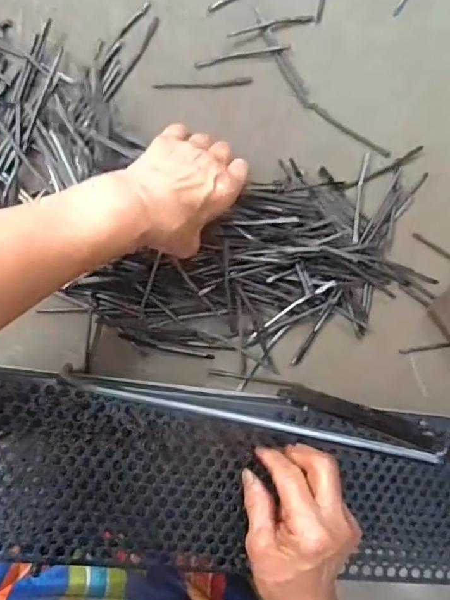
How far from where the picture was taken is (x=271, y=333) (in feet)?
1.600

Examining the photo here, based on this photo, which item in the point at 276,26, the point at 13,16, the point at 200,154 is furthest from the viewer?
the point at 276,26

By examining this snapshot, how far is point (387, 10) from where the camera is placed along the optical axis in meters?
0.550

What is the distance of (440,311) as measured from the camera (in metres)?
0.536

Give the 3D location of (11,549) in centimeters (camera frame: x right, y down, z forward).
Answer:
(-16.6, 19.4, 34.5)

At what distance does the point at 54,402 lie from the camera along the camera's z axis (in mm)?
363

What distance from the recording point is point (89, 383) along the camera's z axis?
36.9 centimetres

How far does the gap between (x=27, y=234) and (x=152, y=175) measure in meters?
0.122

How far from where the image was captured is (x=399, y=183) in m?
0.535

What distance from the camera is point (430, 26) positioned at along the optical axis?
561 millimetres

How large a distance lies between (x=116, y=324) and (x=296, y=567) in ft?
0.825

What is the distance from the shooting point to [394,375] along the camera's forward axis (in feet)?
1.717

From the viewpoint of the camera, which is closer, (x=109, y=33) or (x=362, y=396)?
(x=109, y=33)

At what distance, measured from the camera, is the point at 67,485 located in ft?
1.177

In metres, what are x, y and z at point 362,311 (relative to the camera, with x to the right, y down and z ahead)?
(0.137, 0.015, 0.520)

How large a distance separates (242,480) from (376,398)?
0.194 m

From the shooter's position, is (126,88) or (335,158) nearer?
(126,88)

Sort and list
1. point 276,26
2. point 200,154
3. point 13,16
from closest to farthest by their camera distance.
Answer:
1. point 200,154
2. point 13,16
3. point 276,26

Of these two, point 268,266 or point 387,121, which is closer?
point 268,266

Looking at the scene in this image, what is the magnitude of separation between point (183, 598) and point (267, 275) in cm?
31.4

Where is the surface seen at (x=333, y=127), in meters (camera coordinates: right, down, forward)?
(0.106, -0.172, 0.520)

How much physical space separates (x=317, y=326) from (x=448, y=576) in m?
0.248

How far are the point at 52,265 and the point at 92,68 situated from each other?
24.8cm
